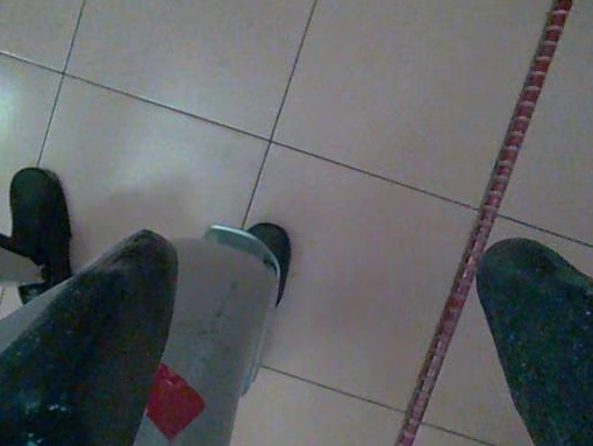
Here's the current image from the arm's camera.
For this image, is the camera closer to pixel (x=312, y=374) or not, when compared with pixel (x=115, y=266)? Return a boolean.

False

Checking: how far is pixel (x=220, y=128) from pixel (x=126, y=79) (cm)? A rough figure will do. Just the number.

14

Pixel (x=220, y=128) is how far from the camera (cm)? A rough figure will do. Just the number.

63

